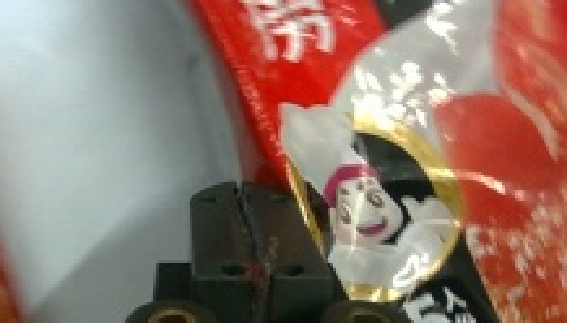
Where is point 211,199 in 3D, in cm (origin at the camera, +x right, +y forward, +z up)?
(-1.2, 9.6, -0.6)

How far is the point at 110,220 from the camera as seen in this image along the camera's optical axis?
120 millimetres

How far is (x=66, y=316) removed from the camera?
4.35 inches

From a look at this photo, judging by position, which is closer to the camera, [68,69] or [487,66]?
[487,66]

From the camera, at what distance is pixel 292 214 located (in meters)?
0.091

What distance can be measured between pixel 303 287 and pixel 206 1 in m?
0.051

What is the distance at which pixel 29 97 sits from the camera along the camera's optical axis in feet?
0.409

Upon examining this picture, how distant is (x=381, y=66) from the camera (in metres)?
0.103

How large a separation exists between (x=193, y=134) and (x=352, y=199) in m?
0.050

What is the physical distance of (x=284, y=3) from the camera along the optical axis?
0.102 metres

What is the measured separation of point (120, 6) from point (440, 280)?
97 mm

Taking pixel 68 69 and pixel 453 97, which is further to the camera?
pixel 68 69

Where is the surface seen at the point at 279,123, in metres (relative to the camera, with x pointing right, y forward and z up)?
(-0.001, 0.096, 0.006)

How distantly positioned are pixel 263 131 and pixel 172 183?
39mm

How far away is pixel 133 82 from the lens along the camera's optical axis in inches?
5.21

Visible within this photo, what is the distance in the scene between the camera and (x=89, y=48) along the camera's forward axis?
0.435 ft

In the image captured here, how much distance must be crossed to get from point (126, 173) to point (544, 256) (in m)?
0.083

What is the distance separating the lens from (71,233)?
11.7 centimetres

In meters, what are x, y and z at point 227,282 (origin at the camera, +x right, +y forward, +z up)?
(-0.008, 0.076, -0.017)

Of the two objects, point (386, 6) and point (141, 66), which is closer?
point (386, 6)

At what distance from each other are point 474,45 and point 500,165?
0.022m
